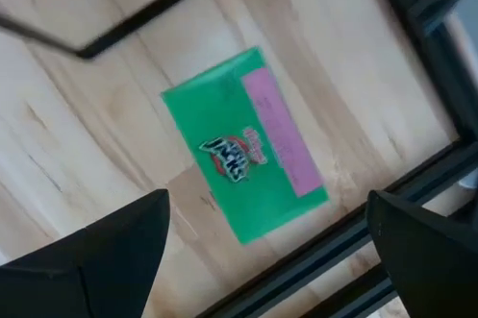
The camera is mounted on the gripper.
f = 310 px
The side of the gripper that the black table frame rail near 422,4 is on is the right.
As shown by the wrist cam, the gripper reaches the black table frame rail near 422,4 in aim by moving up.
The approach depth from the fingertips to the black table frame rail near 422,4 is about 150 millimetres.
